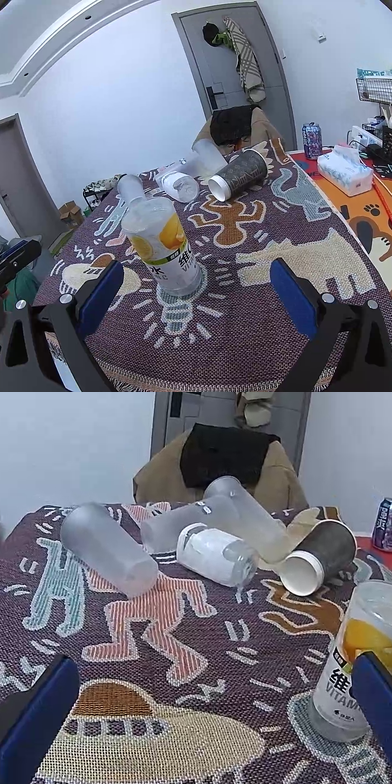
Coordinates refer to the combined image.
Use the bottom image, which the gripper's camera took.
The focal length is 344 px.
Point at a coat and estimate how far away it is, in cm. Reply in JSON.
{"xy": [219, 466], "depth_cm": 115.0}
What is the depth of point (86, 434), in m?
1.681
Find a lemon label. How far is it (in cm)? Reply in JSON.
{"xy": [377, 637], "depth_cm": 20.5}
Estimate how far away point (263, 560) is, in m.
0.580
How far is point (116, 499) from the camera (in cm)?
188.7
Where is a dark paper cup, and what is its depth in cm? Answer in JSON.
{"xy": [321, 555], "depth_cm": 47.1}
